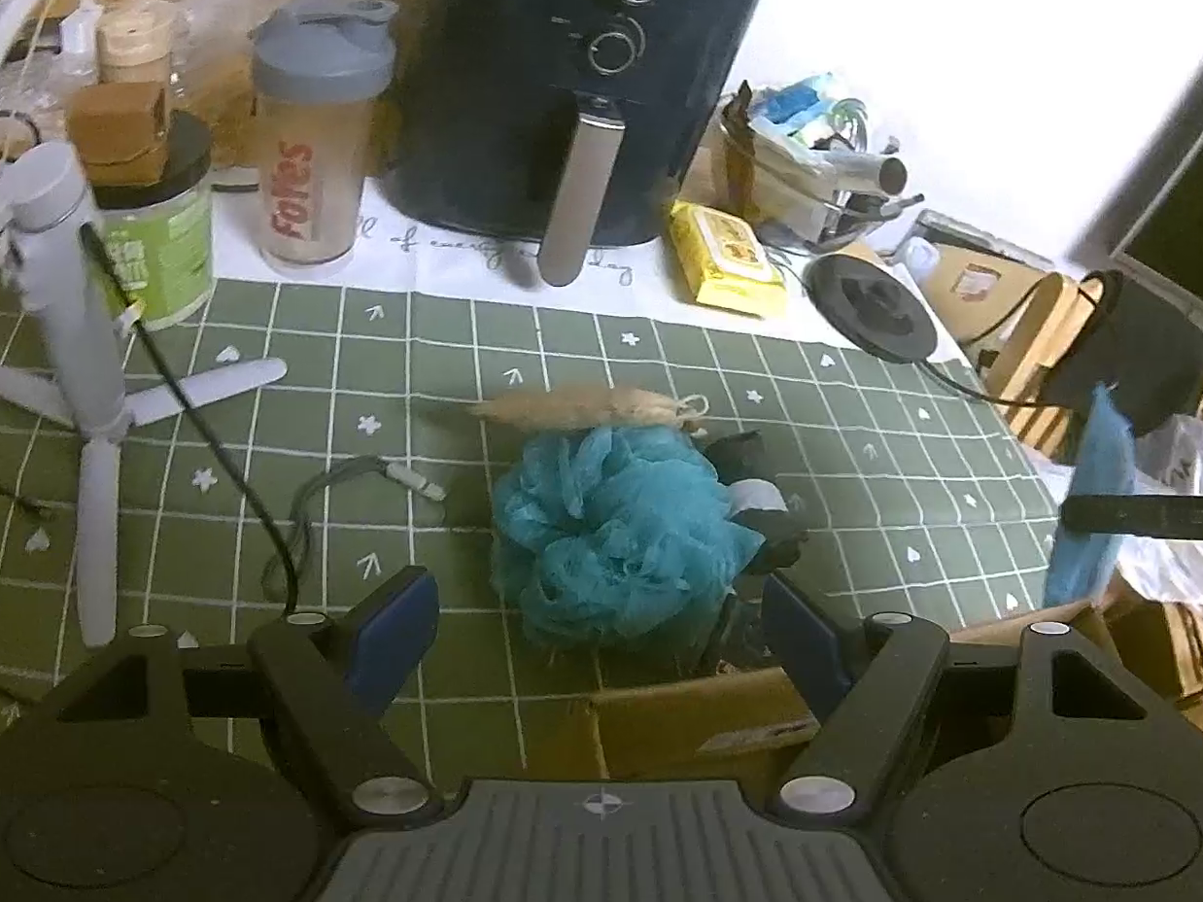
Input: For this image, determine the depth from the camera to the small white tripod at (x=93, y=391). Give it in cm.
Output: That's 29.9cm.
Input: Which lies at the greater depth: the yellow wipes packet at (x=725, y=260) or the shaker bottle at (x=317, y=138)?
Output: Looks like the yellow wipes packet.
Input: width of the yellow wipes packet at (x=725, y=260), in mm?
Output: I'd say 102mm.
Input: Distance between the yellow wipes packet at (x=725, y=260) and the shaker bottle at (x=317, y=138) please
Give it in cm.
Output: 35.0cm
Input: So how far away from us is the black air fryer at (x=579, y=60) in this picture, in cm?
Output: 44.9cm from the camera.
